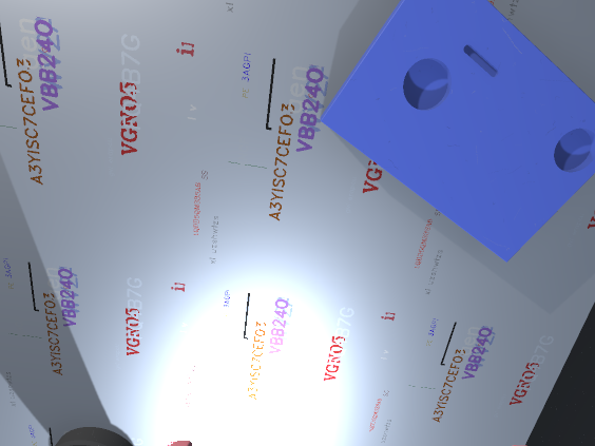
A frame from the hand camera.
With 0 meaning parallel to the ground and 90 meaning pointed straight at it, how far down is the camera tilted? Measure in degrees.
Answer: 72
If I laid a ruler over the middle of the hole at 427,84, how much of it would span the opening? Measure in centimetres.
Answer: 3
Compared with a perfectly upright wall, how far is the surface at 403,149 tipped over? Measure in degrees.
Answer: 90
